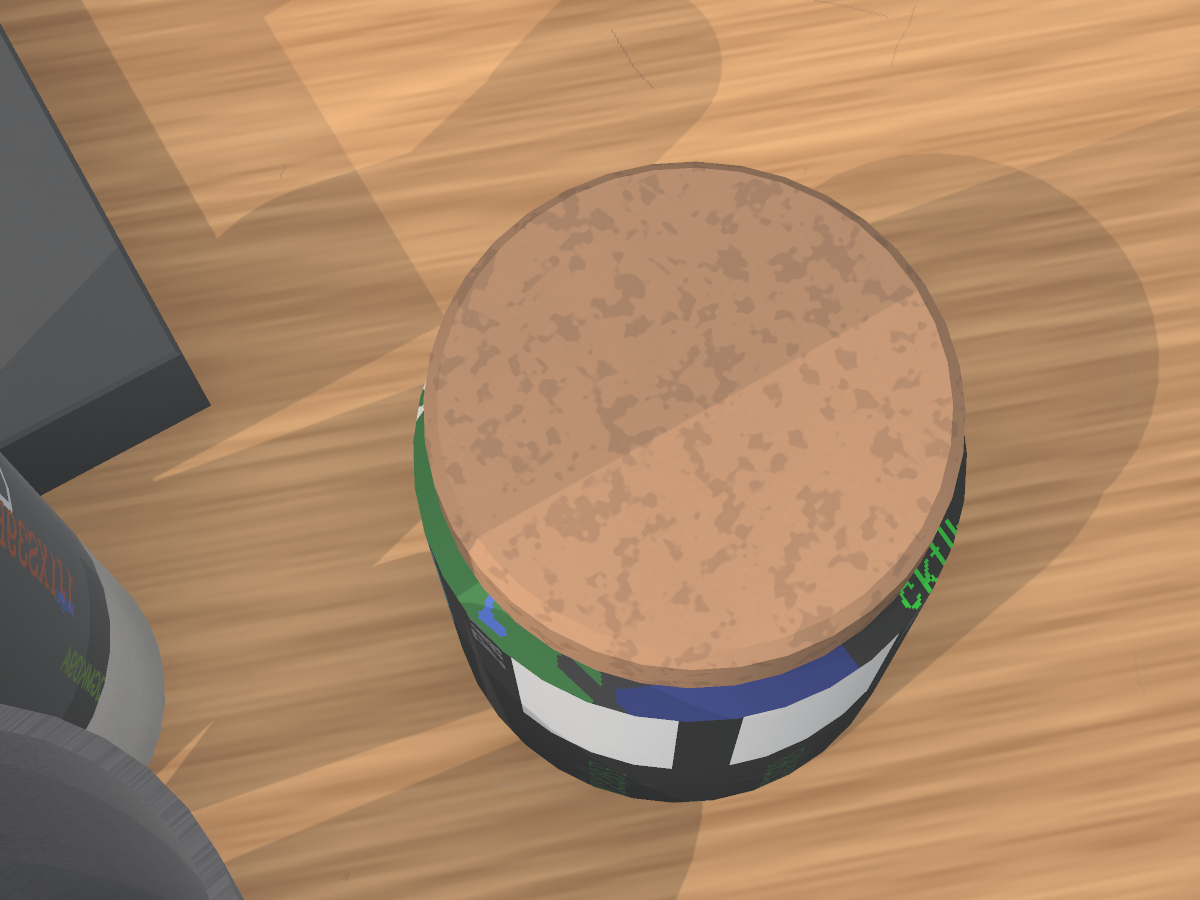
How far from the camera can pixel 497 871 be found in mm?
337

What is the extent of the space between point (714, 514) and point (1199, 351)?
15.0 centimetres

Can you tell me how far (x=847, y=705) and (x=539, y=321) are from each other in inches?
3.18

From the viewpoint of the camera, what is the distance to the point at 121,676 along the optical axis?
1.043 feet

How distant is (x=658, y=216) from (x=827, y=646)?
2.52 inches

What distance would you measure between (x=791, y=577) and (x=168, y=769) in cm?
14.0

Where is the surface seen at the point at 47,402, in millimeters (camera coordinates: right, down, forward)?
(-95, -8, 337)

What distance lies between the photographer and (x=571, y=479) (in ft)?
0.85

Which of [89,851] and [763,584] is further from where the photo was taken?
[89,851]

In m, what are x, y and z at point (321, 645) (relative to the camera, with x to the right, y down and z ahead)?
(-0.050, 0.035, 0.351)

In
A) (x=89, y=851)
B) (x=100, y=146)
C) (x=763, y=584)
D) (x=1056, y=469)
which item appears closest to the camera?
(x=763, y=584)

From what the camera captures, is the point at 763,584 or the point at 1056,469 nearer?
the point at 763,584

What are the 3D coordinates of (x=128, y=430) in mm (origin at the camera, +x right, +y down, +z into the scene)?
(-86, -4, 356)

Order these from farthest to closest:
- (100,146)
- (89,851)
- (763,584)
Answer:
(100,146) > (89,851) > (763,584)

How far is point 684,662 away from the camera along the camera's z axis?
0.25m

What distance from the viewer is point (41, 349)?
340 millimetres

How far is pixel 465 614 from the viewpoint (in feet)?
0.91

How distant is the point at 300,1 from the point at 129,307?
0.284 feet

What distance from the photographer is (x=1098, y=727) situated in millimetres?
344

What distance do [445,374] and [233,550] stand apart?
0.351 feet

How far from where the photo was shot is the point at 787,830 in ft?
1.11

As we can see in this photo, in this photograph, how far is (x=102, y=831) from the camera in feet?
0.90
